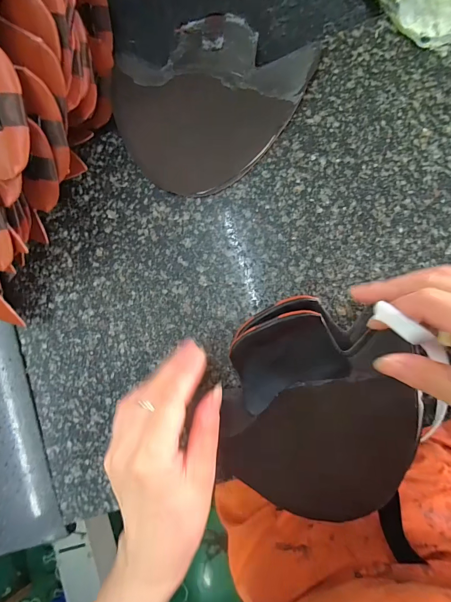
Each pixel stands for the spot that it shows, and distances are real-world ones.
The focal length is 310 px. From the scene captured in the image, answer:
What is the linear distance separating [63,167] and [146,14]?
0.663 feet

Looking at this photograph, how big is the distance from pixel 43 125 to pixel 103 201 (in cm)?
7.5

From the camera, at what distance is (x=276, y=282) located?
0.278 m

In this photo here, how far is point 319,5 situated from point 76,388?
441mm

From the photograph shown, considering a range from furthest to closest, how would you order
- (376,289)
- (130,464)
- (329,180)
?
(329,180) → (376,289) → (130,464)

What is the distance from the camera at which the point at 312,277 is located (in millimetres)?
275

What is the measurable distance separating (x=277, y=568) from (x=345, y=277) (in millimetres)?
321

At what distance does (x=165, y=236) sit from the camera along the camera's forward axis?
0.972 ft

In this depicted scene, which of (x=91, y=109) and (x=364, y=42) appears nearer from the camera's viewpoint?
(x=364, y=42)

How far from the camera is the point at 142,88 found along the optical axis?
0.312m

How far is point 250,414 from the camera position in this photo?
0.261m

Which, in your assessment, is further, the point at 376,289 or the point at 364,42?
the point at 364,42

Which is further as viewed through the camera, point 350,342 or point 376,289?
point 350,342

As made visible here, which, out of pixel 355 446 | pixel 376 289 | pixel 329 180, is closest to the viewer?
pixel 376 289

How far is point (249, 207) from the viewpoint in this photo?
0.287m

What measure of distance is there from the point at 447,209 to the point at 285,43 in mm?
225

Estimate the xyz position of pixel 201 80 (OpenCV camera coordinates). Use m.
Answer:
(-0.023, -0.209, 0.298)

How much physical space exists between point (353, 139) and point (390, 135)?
3.1 cm

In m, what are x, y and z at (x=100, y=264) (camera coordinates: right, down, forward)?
(-0.121, -0.036, 0.304)

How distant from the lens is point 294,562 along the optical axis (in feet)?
1.073

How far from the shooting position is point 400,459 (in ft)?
0.824

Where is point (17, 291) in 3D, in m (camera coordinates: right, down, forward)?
(-0.207, -0.009, 0.313)

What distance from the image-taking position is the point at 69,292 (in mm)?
306
